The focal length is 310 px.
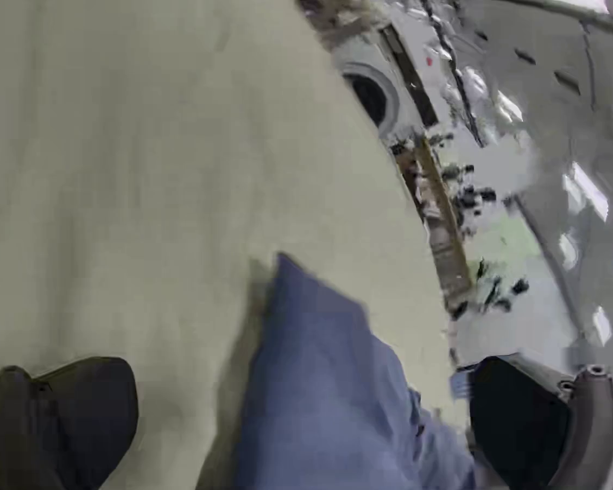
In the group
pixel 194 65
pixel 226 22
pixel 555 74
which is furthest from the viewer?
pixel 555 74

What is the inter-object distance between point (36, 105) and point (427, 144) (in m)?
1.645

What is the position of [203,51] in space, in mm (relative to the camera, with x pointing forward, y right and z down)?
(201, -81, -149)

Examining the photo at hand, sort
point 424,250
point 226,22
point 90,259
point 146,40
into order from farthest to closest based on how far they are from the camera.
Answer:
point 424,250 → point 226,22 → point 146,40 → point 90,259

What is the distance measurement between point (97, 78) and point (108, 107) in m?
0.018

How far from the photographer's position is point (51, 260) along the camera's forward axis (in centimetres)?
8.2

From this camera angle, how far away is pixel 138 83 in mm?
136

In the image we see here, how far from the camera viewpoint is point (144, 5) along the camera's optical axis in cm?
14.9

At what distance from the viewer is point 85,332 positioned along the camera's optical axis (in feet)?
0.285

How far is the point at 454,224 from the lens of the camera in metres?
1.808

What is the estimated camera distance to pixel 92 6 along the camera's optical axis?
0.109 meters

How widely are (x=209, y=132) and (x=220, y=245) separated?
7.6 cm

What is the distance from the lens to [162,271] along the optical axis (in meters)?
0.125

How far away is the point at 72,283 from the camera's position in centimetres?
8.8

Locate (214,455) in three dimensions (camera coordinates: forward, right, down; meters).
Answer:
(0.115, -0.040, 0.095)

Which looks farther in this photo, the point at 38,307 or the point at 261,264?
the point at 261,264

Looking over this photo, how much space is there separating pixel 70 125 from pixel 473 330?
532.5cm

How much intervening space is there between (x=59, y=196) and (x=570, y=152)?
819.9 cm

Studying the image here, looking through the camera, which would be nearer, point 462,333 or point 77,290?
point 77,290

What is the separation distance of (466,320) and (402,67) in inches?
171.91

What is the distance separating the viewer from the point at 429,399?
52.1 cm

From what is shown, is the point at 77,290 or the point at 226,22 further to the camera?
the point at 226,22

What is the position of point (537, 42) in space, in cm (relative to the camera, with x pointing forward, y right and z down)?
(531.5, 609.9, -502.0)
